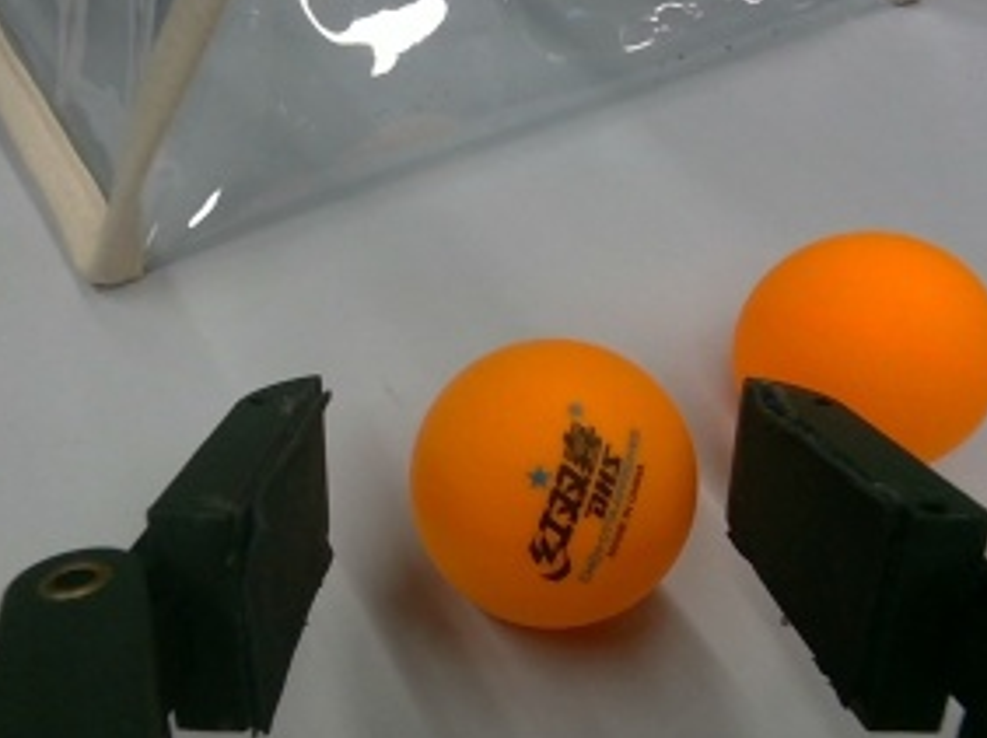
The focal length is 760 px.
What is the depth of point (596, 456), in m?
0.089
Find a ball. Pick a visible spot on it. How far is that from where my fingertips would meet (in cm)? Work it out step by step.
Where the fingertips would meet: pixel (527, 431), depth ≈ 11.2 cm
Ball: pixel (554, 452), depth ≈ 8.9 cm
Forward = object depth − fingertip depth = 8.9 − 11.2 = -2.3 cm
Right of the fingertips ≈ 0.1 cm
Down from the fingertips ≈ 0.1 cm
Total distance = √(forward² + right² + down²) = √((-2.3)² + 0.1² + 0.1²) = 2.3 cm
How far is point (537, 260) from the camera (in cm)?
15.8
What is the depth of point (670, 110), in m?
0.191
